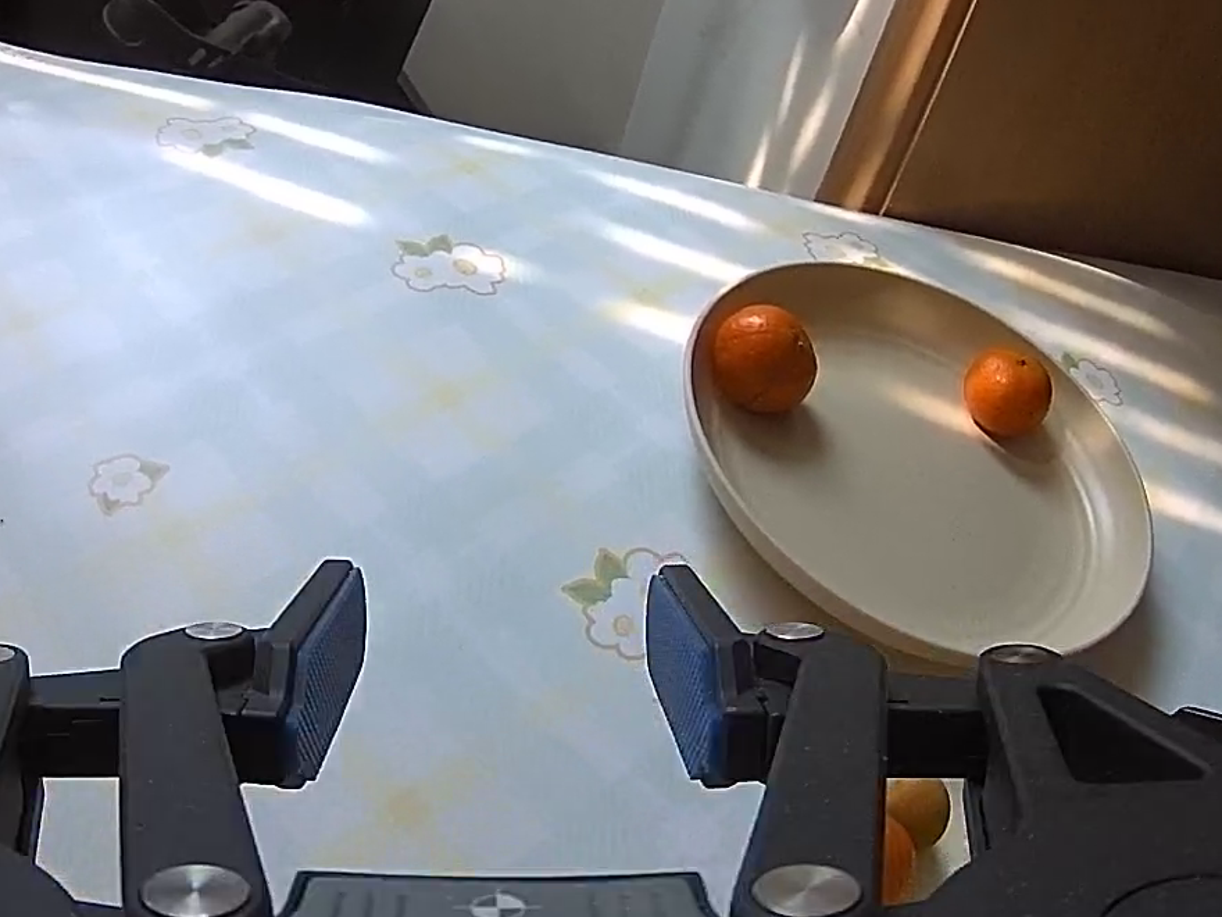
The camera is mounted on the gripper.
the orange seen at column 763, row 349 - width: 3.9 centimetres.
